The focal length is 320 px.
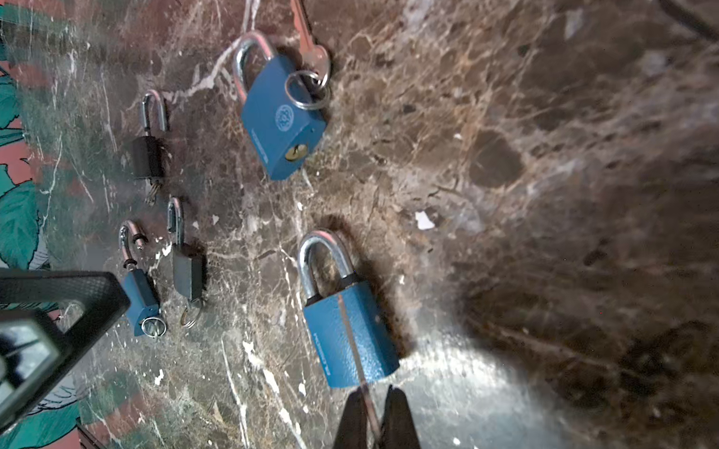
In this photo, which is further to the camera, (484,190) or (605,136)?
(484,190)

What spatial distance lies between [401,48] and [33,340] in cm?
13.8

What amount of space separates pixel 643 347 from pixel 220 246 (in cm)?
20.9

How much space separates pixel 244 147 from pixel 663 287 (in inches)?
7.12

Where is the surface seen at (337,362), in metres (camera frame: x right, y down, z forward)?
(-0.009, 0.053, 0.130)

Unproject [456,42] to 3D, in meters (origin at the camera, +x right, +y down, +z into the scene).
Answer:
(0.031, -0.053, 0.099)

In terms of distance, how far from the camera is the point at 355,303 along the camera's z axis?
0.12 meters

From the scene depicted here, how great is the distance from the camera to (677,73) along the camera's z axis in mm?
69

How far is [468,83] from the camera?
3.86 inches

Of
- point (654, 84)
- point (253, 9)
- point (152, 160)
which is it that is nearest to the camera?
point (654, 84)

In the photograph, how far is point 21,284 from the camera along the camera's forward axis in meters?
0.12

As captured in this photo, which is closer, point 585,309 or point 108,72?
point 585,309

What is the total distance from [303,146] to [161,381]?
0.958 ft

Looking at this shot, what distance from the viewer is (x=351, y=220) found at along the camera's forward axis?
135mm

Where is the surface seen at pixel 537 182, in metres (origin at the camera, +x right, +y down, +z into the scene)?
(0.051, -0.011, 0.089)

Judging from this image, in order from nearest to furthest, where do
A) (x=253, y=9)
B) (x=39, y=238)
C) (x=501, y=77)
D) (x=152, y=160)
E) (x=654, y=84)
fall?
(x=654, y=84) → (x=501, y=77) → (x=253, y=9) → (x=152, y=160) → (x=39, y=238)

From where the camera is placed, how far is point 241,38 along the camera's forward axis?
15.3cm

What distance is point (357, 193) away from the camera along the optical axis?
5.16 inches

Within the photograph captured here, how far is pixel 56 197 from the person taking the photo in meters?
0.50

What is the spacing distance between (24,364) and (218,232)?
0.12 m

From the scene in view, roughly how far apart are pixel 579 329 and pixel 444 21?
0.314 ft

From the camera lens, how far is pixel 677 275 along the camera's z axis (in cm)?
7.3
